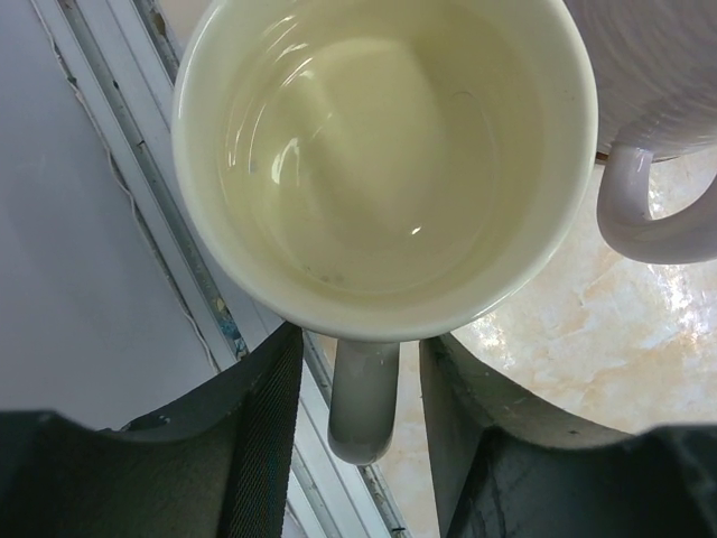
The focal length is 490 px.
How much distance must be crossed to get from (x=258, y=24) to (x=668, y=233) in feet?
0.380

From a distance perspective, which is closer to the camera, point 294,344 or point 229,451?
point 229,451

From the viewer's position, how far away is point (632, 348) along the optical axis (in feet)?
0.674

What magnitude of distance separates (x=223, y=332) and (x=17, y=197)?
114 mm

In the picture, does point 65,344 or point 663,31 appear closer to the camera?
point 663,31

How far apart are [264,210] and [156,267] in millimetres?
133

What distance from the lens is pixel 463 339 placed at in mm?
204

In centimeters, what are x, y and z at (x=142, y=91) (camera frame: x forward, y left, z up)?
(22.3, 10.0, 8.2)

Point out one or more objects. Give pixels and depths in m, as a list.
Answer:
- lilac cup [708,68]: 0.109 m
- cream cup [382,157]: 0.135 m

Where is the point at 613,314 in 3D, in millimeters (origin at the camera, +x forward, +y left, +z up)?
(203, -108, -19)

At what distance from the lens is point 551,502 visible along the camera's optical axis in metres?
0.054

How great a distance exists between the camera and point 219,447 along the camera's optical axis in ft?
0.195

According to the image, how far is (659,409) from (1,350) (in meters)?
0.247

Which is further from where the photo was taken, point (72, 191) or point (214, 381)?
point (72, 191)

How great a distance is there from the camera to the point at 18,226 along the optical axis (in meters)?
0.159

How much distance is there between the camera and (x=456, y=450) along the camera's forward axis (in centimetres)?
9.2

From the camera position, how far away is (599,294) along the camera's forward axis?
0.663ft

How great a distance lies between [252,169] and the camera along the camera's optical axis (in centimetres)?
12.6
